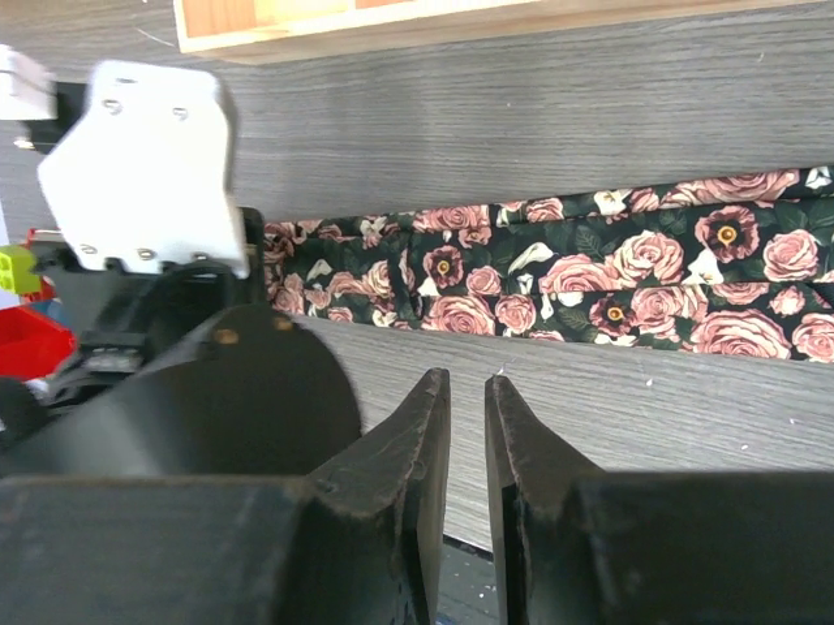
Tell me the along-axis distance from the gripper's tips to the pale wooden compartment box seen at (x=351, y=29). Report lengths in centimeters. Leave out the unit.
16.9

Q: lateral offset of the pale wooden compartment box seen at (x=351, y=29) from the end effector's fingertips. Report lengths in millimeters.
50 left

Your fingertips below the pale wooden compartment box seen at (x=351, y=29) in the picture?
yes

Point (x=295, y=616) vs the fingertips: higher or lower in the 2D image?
lower

